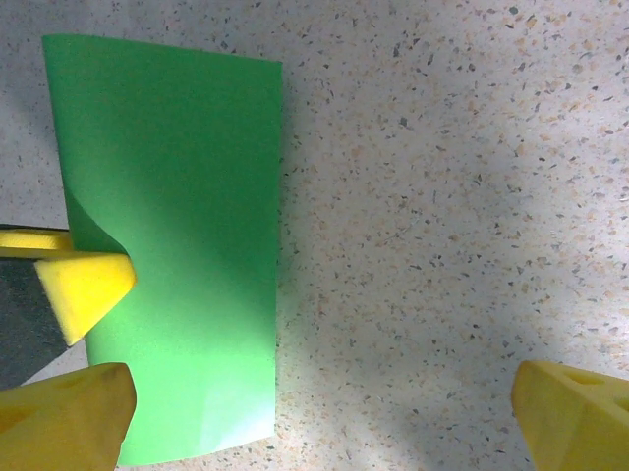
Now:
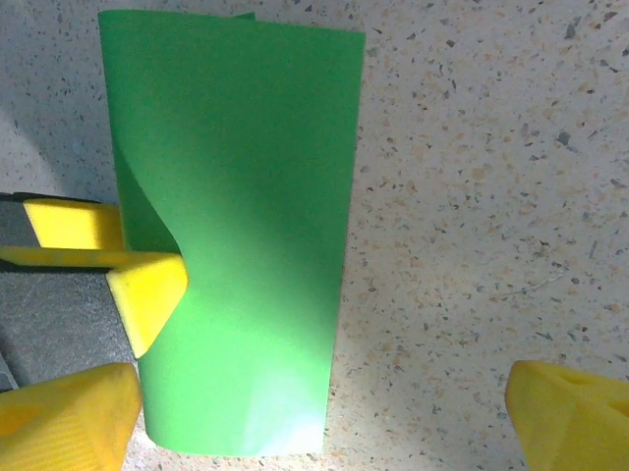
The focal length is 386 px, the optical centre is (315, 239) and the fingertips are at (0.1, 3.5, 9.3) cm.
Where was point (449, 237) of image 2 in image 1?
[343, 203]
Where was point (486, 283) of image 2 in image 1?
[372, 233]
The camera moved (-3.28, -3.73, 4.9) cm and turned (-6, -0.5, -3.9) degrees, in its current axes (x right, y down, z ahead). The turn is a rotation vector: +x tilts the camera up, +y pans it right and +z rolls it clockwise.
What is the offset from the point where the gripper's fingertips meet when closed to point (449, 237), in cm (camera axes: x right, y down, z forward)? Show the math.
In image 1: (343, 203)
Lens distortion: small
Without the rotation = (343, 203) rotated by (6, 0.5, 3.9) degrees = (351, 164)
Disparity in x = 351 - 449 = -98 px
Pixels from centre = 351 - 315 = 36 px
Depth = (focal length * move right - pixels from centre * move ahead) / disparity = (386 * (-3.28) - 36 * 4.9) / (-98) = (-1266.08 - 176.4) / (-98) = -1442.48 / (-98) = 14.7 cm
Right of the camera = (x - centre x) * depth / focal length = (449 - 315) * 14.7 / 386 = 5.1 cm
Down from the camera = (y - centre y) * depth / focal length = (237 - 239) * 14.7 / 386 = -0.1 cm
From the fingertips = (right, down, depth) - fingertips = (5.1, -0.1, 14.7) - (0.1, 3.5, 9.3) = (5.0, -3.6, 5.4) cm
Between the fingers? no
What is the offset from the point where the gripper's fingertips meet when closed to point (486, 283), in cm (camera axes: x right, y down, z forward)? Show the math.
In image 1: (372, 233)
Lens distortion: small
Without the rotation = (372, 233) rotated by (6, 0.5, 3.9) degrees = (377, 196)
Disparity in x = 377 - 486 = -109 px
Pixels from centre = 377 - 315 = 62 px
Depth = (focal length * move right - pixels from centre * move ahead) / disparity = (386 * (-3.28) - 62 * 4.9) / (-109) = (-1266.08 - 303.8) / (-109) = -1569.88 / (-109) = 14.4 cm
Right of the camera = (x - centre x) * depth / focal length = (486 - 315) * 14.4 / 386 = 6.4 cm
Down from the camera = (y - centre y) * depth / focal length = (283 - 239) * 14.4 / 386 = 1.6 cm
From the fingertips = (right, down, depth) - fingertips = (6.4, 1.6, 14.4) - (0.1, 3.5, 9.3) = (6.3, -1.9, 5.1) cm
Between the fingers? no
